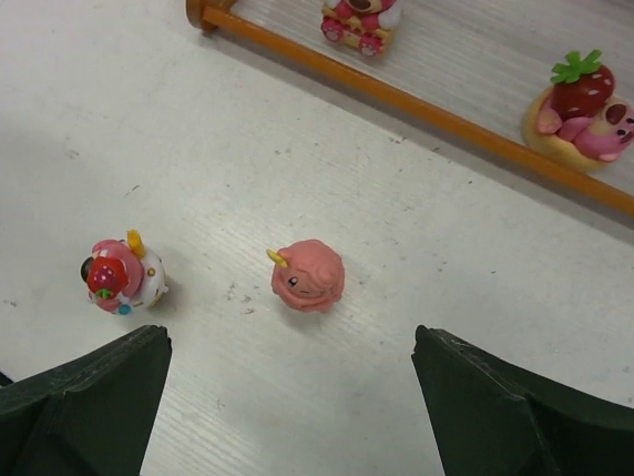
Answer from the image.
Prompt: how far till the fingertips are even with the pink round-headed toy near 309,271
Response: 4.7 cm

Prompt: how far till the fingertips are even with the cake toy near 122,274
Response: 4.6 cm

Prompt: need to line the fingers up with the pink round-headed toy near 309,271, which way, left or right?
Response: right

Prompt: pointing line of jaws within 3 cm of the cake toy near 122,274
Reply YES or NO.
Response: NO

